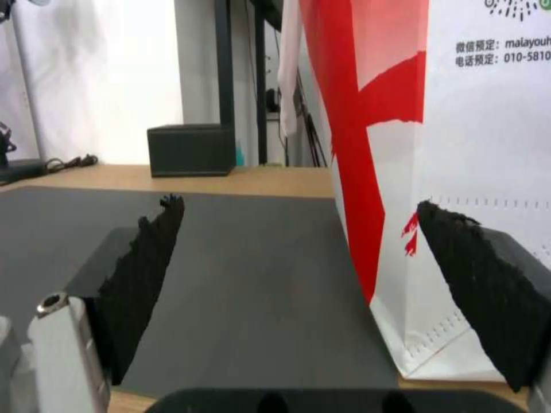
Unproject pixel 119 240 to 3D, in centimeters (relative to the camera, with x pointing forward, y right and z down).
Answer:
(9.3, -5.1, 0.9)

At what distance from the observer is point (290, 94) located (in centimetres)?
28.3

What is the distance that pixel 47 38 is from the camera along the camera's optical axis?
0.885 meters

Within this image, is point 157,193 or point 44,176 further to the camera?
point 44,176

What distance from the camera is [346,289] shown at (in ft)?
1.047

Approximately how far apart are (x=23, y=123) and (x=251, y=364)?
109.0 centimetres

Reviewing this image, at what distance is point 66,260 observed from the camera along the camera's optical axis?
397 millimetres

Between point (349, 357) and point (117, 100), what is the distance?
92.4 centimetres

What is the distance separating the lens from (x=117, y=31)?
2.761 ft

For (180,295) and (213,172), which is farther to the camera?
(213,172)

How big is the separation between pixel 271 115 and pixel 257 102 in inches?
19.97

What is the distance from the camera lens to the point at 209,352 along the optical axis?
0.252 m

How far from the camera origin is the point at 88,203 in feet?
1.917

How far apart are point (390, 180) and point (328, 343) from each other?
128 mm

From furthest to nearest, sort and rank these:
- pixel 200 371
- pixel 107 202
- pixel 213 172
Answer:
1. pixel 213 172
2. pixel 107 202
3. pixel 200 371

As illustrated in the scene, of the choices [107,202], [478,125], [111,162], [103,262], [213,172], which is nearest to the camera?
[103,262]

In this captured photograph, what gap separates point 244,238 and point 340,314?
0.638ft

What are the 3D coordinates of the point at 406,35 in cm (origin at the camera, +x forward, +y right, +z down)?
(16.5, 7.8, -7.6)

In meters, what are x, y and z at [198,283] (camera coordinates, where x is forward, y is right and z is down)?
(0.343, -0.093, 0.071)

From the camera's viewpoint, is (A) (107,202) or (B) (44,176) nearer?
(A) (107,202)

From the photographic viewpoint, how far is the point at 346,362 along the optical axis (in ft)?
0.768

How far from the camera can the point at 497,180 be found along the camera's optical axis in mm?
171

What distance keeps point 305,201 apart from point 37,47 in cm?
95.9
